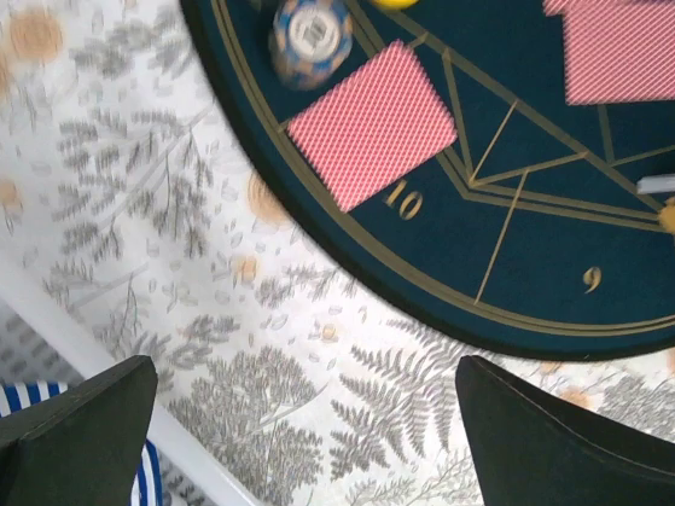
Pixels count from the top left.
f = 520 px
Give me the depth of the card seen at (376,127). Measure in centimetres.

32.1 centimetres

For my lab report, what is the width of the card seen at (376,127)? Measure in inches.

3.6 inches

